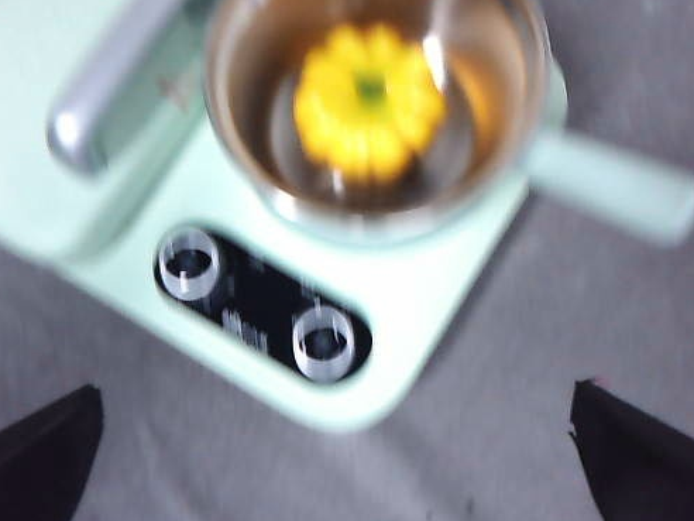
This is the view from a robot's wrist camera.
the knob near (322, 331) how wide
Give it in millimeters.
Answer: Close to 33 mm.
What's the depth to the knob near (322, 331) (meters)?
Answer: 0.337 m.
